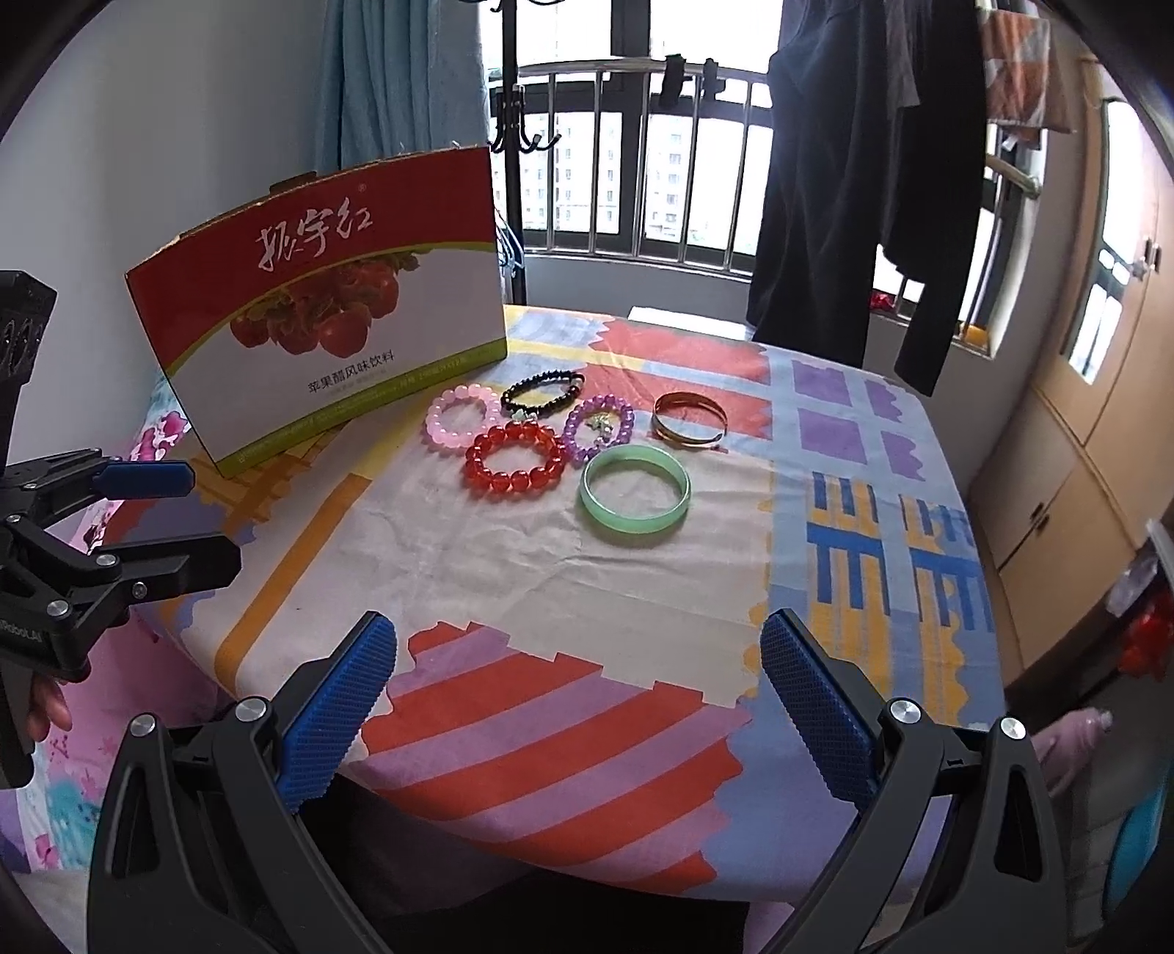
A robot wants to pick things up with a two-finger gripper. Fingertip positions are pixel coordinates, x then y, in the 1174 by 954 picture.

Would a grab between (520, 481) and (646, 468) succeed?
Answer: No

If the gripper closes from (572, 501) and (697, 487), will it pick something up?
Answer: Yes

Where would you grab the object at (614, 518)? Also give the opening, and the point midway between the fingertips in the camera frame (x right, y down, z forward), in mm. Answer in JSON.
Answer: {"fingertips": [[569, 480], [701, 495]], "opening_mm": 90, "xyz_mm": [40, -3, 304]}

